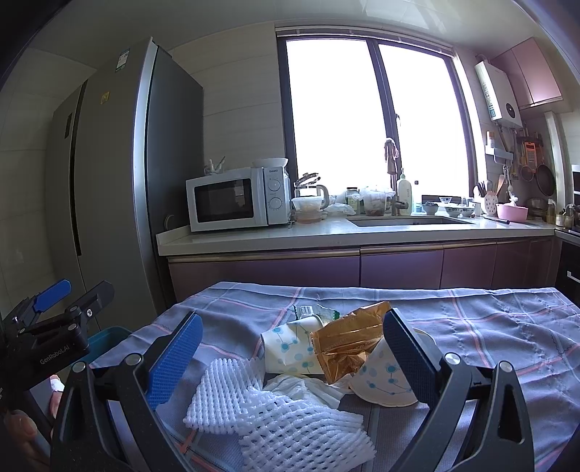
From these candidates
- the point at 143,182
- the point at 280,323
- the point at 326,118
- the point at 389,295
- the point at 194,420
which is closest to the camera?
the point at 194,420

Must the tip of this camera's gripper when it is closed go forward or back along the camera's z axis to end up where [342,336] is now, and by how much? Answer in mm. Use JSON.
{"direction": "forward", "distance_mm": 103}

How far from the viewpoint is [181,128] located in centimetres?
91.6

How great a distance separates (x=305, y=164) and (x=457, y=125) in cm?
127.7

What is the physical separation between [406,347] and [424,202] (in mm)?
1397

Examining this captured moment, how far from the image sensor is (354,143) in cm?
125.9

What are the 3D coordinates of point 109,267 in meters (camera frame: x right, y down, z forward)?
(-0.768, 0.069, 0.707)

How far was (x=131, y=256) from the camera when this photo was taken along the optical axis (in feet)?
2.244

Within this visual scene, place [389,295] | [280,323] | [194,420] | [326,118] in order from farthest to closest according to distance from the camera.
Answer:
1. [326,118]
2. [389,295]
3. [280,323]
4. [194,420]

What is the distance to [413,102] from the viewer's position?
3.768ft

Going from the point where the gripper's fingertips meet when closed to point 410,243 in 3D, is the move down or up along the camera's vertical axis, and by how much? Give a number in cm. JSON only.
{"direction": "up", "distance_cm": 6.5}

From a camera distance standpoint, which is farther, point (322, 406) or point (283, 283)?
point (283, 283)

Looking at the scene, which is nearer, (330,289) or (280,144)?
(330,289)

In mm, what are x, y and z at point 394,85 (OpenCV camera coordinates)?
(730, -1174, 1127)

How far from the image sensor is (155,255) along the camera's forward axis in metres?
0.759

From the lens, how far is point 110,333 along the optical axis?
1.349 feet

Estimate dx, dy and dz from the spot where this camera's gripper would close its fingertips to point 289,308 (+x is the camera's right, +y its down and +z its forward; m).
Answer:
(-0.005, 0.073, 0.289)

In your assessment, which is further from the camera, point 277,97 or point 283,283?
point 277,97

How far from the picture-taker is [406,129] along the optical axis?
47.73 inches

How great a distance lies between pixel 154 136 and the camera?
2.328ft

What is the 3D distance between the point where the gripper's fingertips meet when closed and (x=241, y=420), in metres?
0.113

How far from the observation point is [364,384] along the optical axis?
190 mm

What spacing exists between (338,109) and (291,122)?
0.329 metres

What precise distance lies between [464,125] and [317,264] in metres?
1.668

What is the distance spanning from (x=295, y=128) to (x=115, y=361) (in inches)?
56.00

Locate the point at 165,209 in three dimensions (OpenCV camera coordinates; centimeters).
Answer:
(-54.7, -18.1, 84.0)

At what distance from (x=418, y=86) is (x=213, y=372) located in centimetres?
191.7
